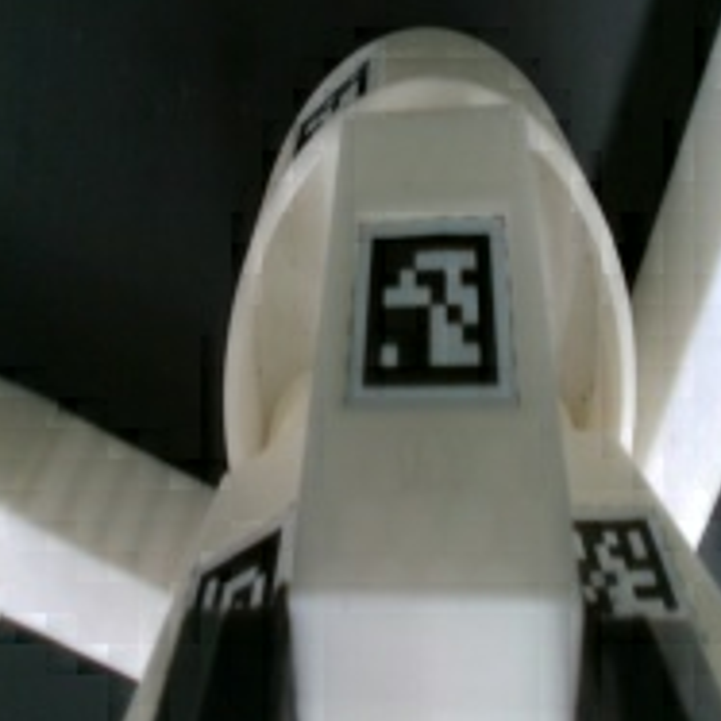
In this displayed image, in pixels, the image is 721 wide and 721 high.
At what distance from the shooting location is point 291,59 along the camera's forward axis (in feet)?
0.52

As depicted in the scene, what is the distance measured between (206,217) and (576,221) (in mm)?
99

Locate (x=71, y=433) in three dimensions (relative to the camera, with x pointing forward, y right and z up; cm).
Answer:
(18.7, -8.6, -1.2)

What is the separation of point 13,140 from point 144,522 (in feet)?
0.22

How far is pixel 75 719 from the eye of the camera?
8.83 inches

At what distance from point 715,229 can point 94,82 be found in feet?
0.51

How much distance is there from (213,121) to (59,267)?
0.05 m

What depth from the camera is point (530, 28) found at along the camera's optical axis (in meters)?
0.15

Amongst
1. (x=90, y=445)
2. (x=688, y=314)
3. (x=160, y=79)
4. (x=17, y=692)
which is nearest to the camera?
(x=688, y=314)

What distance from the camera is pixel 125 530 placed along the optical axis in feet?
0.58

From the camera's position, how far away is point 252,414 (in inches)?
6.18

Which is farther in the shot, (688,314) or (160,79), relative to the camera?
(160,79)

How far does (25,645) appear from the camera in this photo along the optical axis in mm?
217

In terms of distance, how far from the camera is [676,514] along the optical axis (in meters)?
0.15

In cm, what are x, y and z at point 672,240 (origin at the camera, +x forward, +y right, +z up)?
(15.1, 8.0, 1.7)

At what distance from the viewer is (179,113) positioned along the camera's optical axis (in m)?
0.17

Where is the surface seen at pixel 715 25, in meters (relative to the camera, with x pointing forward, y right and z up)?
(0.149, 0.090, 0.048)

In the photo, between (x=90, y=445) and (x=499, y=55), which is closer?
(x=499, y=55)

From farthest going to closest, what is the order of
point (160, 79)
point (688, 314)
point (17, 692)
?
1. point (17, 692)
2. point (160, 79)
3. point (688, 314)

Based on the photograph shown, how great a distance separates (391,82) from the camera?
0.12 m

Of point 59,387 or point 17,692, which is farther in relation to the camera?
point 17,692
